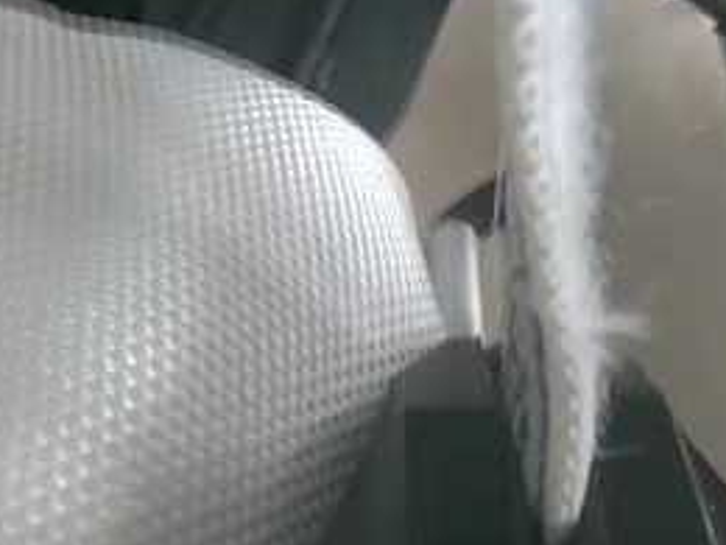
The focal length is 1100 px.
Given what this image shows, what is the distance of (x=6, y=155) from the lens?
0.094m

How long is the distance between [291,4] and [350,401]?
0.059 m

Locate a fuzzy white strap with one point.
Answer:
(543, 76)

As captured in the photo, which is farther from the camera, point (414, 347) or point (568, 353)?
point (414, 347)

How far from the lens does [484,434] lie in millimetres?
72

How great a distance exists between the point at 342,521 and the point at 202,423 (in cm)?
1.8

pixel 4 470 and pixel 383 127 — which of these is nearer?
pixel 4 470

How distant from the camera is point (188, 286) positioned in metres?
0.091

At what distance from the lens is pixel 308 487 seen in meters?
0.084

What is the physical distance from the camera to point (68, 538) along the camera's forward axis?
73mm

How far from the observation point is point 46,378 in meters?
0.080

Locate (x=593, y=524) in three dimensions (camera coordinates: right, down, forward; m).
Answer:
(0.013, 0.015, 0.062)

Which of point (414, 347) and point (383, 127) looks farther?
point (383, 127)

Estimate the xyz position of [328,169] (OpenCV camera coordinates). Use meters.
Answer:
(-0.003, -0.010, 0.105)

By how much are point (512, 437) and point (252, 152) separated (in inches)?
1.68

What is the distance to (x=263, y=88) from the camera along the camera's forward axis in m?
0.109

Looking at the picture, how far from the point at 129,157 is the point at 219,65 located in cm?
1.7

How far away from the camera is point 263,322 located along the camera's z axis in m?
0.092
